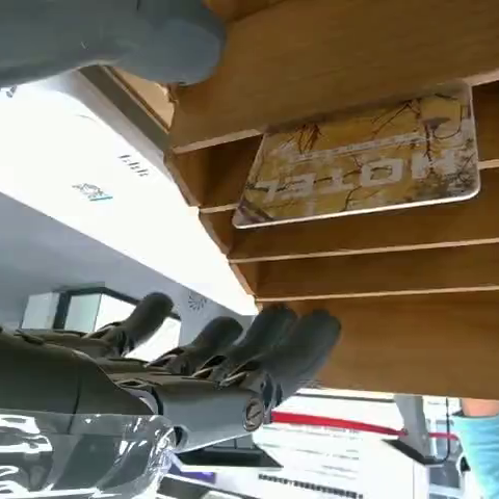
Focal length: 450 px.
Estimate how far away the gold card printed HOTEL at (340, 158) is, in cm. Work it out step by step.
Actual span ≈ 5.4 cm
Edge pixels: (250, 170), (476, 141)
Span in pixels = √((476 − 250)² + (170 − 141)²) = 228 px
Depth = focal length × actual span ÷ span in pixels = 450 × 5.4 ÷ 228 = 10.7 cm
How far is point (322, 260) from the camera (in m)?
0.19
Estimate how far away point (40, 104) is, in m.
0.22
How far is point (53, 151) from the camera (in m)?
0.26
